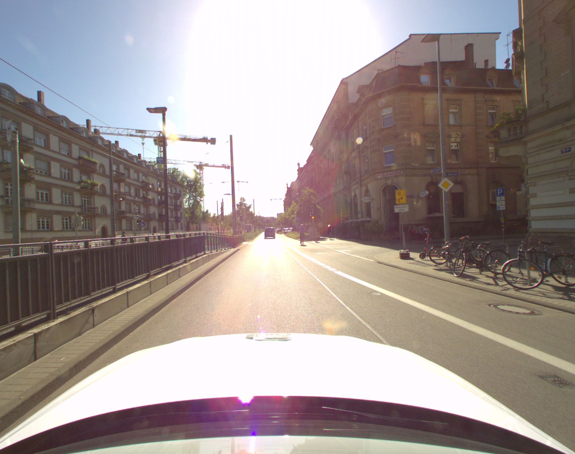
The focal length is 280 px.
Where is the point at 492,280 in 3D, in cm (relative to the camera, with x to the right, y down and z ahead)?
(527, 137, 765)

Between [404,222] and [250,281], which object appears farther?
[404,222]

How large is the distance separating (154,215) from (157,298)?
60.7 meters

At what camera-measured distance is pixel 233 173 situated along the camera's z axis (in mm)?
24207

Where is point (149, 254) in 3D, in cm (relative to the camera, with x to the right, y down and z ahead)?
(-315, 62, 602)

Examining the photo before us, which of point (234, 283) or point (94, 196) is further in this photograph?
point (94, 196)

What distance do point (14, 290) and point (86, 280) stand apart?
1226 millimetres

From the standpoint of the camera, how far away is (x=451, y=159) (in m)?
26.2

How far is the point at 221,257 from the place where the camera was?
13.3m

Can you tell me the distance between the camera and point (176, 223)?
74.1m

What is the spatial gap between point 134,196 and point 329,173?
120 feet

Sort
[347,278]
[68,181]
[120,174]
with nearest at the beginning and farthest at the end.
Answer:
[347,278], [68,181], [120,174]

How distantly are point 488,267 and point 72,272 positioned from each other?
1012 centimetres

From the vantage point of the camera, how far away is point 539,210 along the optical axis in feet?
37.2

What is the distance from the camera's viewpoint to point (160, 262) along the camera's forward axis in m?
6.71

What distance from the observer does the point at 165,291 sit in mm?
6088

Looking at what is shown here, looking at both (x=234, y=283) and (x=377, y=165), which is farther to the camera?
(x=377, y=165)

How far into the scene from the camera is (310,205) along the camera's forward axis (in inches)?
1602

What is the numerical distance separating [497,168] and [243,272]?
28177 millimetres

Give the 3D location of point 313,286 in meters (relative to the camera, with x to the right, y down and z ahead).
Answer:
(0.64, 1.51, 7.20)

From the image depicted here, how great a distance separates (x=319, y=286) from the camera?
7.18m

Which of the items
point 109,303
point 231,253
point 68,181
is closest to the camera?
point 109,303

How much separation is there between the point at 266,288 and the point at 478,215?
87.8 ft
